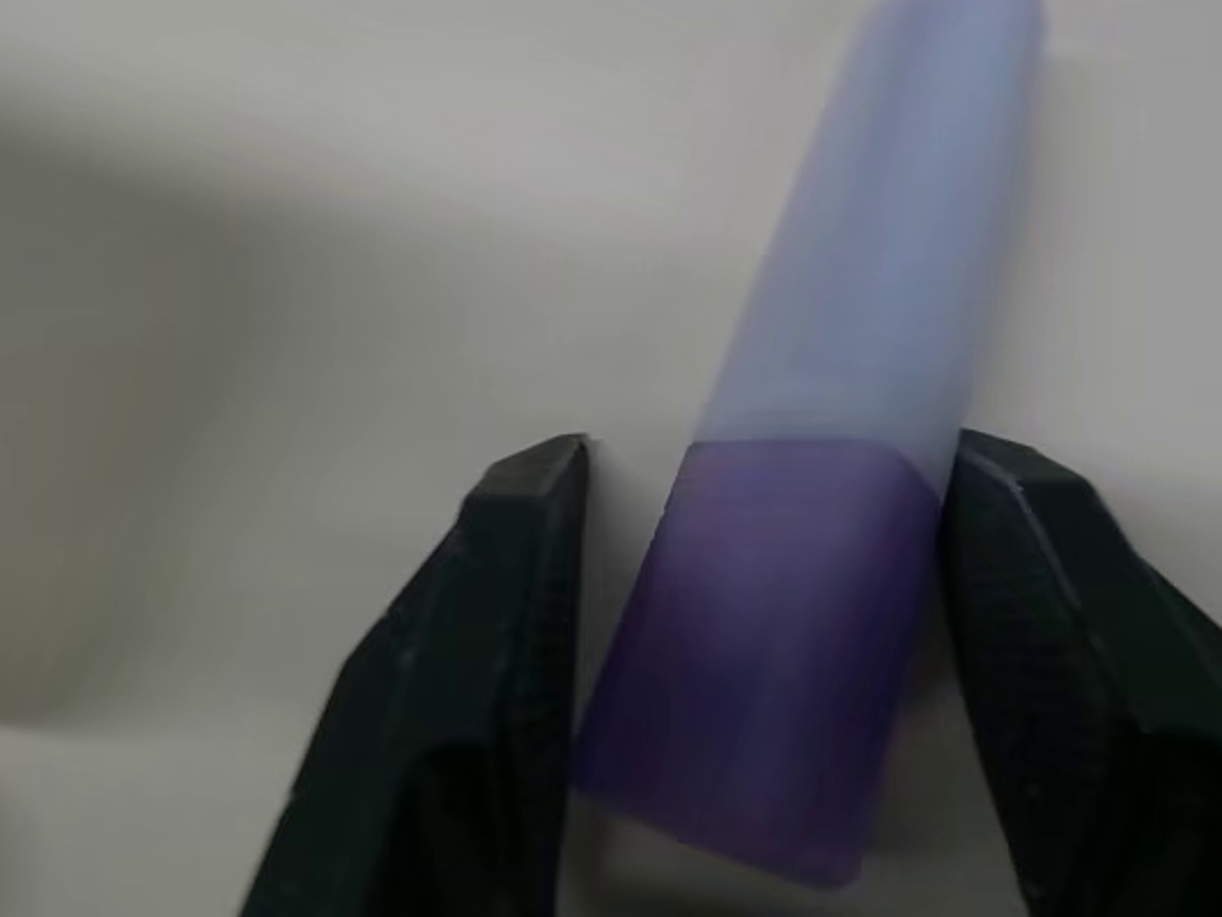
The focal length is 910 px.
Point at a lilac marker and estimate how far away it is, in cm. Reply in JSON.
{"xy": [740, 711], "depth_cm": 7.7}
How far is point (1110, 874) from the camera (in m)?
0.07
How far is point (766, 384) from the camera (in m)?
0.09
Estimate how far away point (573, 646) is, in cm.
8.8
